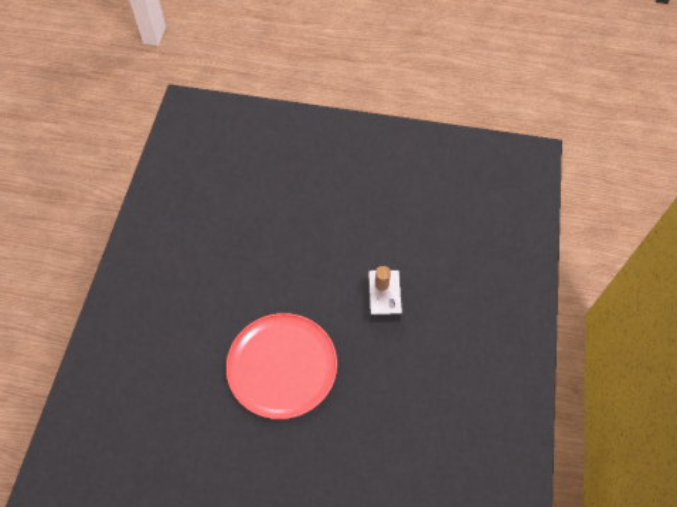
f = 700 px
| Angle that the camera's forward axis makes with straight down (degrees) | 29° |
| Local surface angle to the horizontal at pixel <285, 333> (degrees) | 0° |
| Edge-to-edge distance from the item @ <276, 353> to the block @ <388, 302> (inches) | 2.6 inches |
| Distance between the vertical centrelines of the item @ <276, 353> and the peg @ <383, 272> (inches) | 7.3 inches |
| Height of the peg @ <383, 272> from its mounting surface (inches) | 1.5 inches |
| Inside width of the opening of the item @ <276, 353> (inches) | 6.0 inches |
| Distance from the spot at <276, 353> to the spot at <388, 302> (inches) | 7.1 inches |
